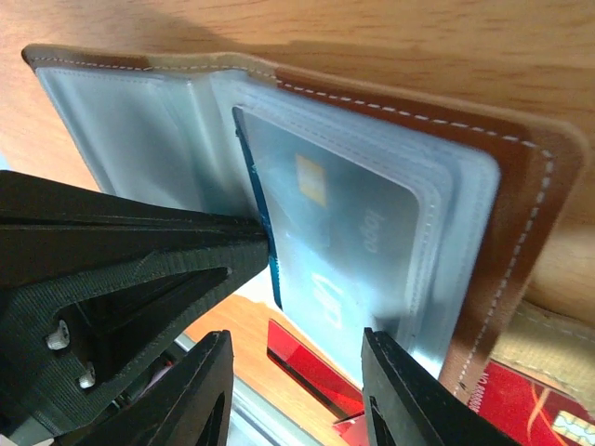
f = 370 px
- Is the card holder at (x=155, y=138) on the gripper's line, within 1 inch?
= no
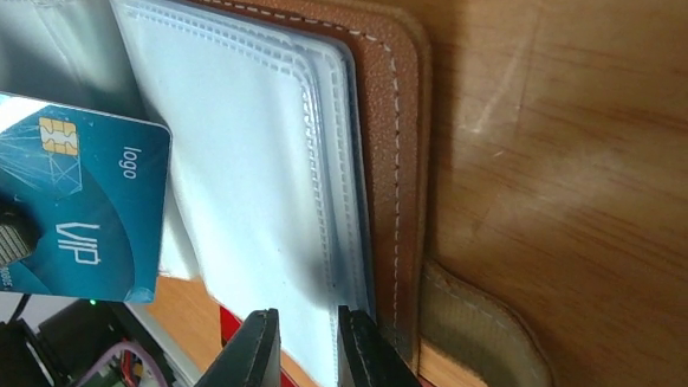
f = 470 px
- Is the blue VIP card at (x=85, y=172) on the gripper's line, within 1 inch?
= no
